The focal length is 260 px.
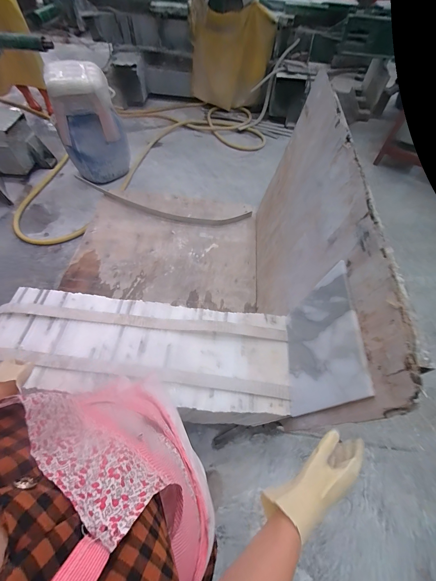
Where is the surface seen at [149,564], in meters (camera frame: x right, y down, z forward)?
(-0.045, 0.179, 0.170)

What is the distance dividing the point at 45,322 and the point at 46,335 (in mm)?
47

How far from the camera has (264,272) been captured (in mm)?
1270

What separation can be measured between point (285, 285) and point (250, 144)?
1898 millimetres

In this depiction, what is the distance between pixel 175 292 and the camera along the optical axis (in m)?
1.225

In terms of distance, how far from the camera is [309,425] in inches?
24.89

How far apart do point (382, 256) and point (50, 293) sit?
37.09 inches

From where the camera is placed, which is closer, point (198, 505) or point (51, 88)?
point (198, 505)

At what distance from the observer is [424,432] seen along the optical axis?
3.545 feet

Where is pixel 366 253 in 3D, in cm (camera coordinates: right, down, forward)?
(31.5, -7.8, 55.2)

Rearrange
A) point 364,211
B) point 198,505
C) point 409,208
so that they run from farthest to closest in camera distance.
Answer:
point 409,208, point 364,211, point 198,505

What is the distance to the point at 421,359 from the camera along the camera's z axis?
44.4cm

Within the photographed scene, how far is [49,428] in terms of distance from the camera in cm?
22.3

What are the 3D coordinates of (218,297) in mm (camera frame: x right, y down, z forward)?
(1, 33, 1253)

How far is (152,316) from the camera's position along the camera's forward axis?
0.837 metres

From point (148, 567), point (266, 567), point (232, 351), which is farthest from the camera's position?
point (232, 351)

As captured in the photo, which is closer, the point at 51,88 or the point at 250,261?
the point at 250,261

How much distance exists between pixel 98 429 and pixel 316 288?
0.609 meters

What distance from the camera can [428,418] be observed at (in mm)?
1093

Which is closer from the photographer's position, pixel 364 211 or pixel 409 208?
pixel 364 211

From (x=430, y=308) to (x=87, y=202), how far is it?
2281 millimetres

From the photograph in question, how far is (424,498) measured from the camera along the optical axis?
3.264 ft

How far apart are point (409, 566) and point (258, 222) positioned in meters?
1.541
